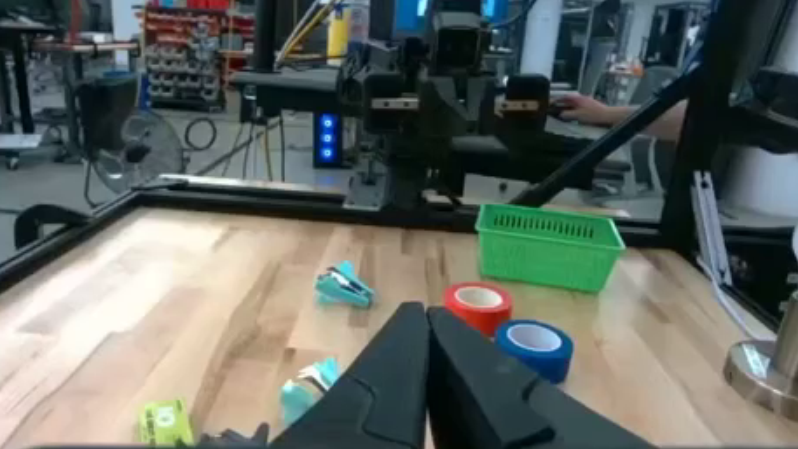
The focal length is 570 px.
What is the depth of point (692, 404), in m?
0.46
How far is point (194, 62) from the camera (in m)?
4.03
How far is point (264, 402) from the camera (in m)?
0.41
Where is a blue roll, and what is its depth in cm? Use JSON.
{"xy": [529, 339], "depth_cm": 45.9}
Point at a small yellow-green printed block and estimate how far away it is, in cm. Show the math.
Pixel: (165, 420)
Edges: (138, 427), (187, 422)
Apparent size = sqrt((187 - 138)**2 + (427 - 422)**2) = 49 px
Physical size ~ 3.0 cm
Depth = focal length * physical size / apparent size = 570 * 3.0 / 49 = 34.9 cm
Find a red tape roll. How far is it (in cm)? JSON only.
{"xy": [479, 301], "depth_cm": 49.3}
